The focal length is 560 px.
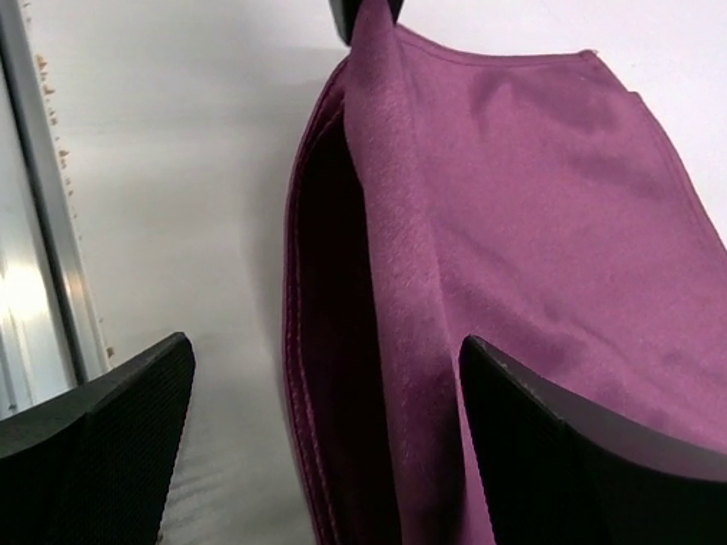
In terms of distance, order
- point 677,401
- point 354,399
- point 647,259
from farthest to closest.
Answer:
point 647,259 → point 677,401 → point 354,399

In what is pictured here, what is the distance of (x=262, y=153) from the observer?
0.185m

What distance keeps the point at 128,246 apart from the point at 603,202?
0.198 meters

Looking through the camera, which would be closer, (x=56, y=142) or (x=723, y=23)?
(x=56, y=142)

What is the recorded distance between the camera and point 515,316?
0.203 meters

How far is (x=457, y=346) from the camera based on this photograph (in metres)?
0.185

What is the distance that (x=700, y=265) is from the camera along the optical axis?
0.265 metres

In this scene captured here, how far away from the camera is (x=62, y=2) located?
0.571 feet

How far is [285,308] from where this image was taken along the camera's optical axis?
16.6 cm

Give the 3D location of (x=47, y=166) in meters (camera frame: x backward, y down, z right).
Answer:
(-0.152, -0.030, -0.089)

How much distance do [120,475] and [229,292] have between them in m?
0.070

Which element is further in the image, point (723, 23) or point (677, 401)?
point (723, 23)

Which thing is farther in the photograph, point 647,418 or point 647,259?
point 647,259

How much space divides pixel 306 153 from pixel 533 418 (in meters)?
0.115

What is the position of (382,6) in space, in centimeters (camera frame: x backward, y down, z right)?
(-13.0, -6.1, 0.4)

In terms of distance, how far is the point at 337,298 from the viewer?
173 mm

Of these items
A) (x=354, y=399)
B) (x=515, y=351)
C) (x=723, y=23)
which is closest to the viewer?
(x=354, y=399)

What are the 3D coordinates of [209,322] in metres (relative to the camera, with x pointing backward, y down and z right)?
(-0.155, 0.014, -0.043)

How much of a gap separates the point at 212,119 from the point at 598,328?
162 mm

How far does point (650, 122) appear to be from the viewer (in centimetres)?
29.4

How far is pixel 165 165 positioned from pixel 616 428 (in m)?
0.139

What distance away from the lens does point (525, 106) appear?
254mm

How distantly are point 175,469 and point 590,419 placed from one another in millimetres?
98
